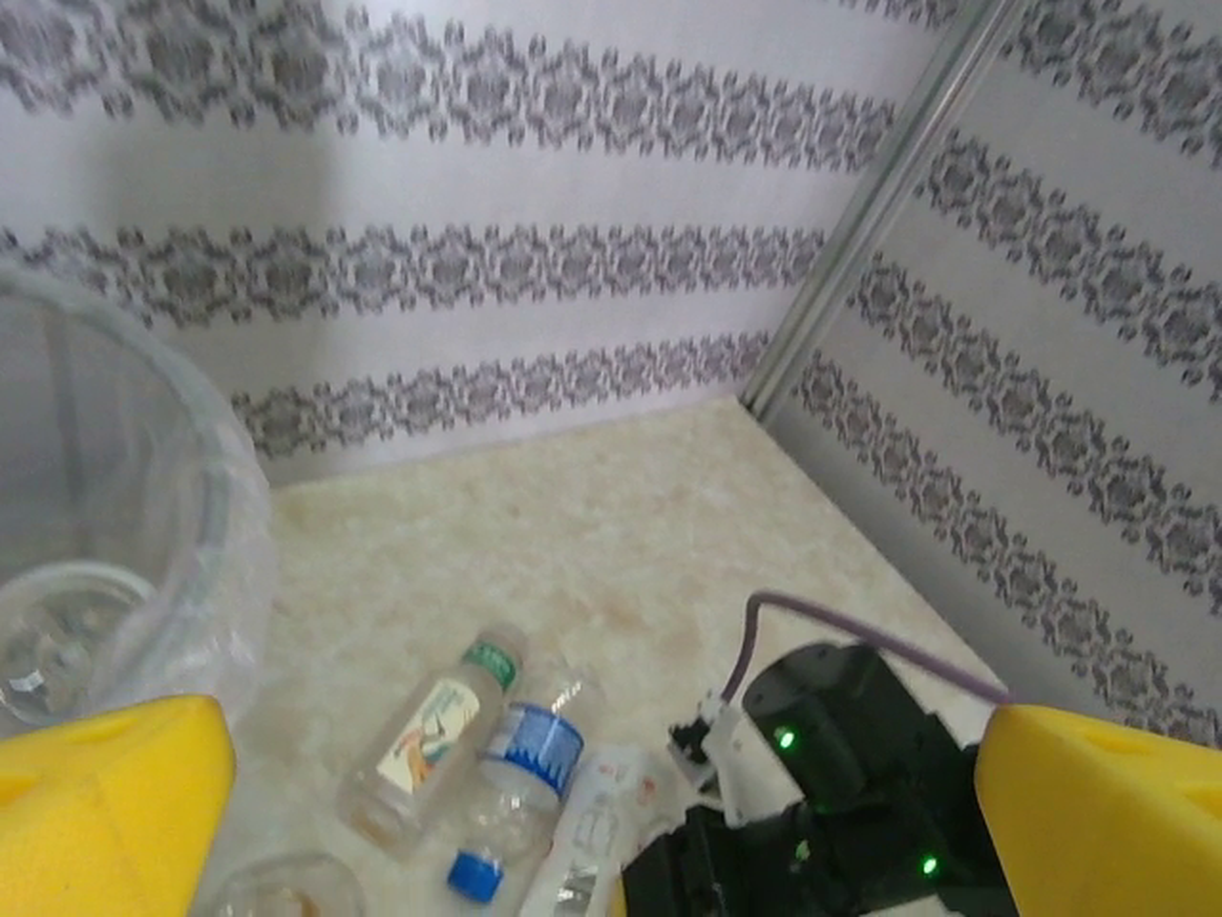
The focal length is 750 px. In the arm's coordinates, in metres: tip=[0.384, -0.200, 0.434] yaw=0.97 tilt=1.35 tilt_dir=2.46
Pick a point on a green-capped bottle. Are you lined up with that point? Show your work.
Green-capped bottle: at (409, 772)
Spot straight below the gripper: below the picture
Error right in the picture: about 0.003 m
Error up in the picture: about 0.173 m
Picture right, in the arm's axes = (cos(yaw), sin(yaw)) = (cos(0.97), sin(0.97)) = (0.565, 0.825)
Picture up, in the arm's axes = (-sin(yaw), cos(yaw)) = (-0.825, 0.565)
Move = error right * picture right + error up * picture up = 0.003 * (0.565, 0.825) + 0.173 * (-0.825, 0.565) = (-0.141, 0.100) m
New position = tip + move = (0.384, -0.200) + (-0.141, 0.100) = (0.243, -0.100) m
Length of the move = sqrt((-0.141)^2 + 0.100^2) = 0.173 m
Lined up (within 0.02 m)? 0.173 >= 0.02, so no
